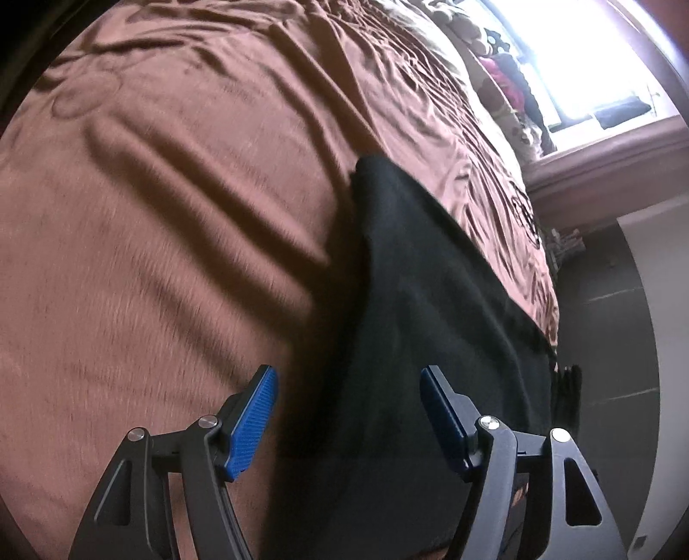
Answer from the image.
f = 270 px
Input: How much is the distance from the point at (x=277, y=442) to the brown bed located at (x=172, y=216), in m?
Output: 0.124 metres
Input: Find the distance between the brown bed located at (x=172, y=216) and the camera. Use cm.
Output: 10.3 centimetres
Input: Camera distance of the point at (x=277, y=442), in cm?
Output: 11.8 centimetres
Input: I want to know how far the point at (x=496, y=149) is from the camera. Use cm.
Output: 71.5 centimetres
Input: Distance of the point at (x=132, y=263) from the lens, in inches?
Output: 3.4 inches
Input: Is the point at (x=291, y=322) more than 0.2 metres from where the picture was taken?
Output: no
